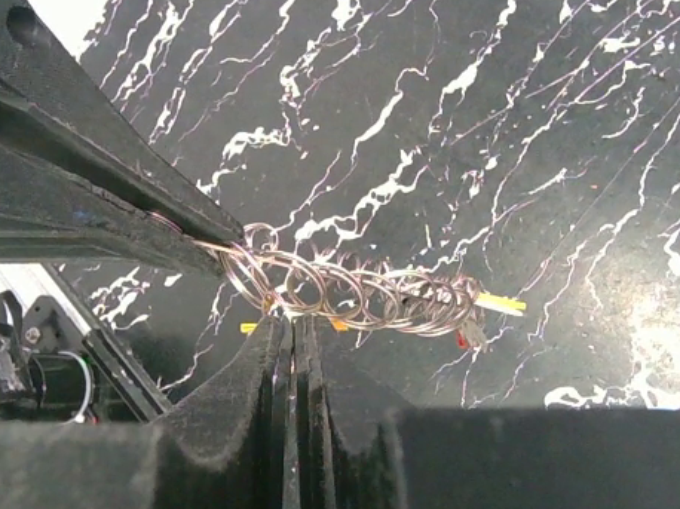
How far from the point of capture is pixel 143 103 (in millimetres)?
549

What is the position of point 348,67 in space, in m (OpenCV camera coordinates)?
(0.006, -0.150, 0.469)

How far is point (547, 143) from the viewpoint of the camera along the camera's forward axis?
0.40 m

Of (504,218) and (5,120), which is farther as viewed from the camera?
(504,218)

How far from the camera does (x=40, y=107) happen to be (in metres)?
0.12

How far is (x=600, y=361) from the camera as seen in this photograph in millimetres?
366

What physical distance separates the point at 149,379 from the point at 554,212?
1.139 feet

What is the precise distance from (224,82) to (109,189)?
40.3cm

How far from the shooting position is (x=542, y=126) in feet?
1.32

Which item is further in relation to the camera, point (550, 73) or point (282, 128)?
point (282, 128)

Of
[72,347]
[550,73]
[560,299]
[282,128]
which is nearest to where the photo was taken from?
[560,299]

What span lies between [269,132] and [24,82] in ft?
1.24

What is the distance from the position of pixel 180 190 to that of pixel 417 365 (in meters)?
0.29

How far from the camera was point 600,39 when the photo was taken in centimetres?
39.8

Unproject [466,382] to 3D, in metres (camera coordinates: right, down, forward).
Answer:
(0.084, 0.085, 0.394)

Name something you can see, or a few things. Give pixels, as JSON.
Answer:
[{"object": "keyring", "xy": [370, 291]}]

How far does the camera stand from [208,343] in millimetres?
477

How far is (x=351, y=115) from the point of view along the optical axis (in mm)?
461
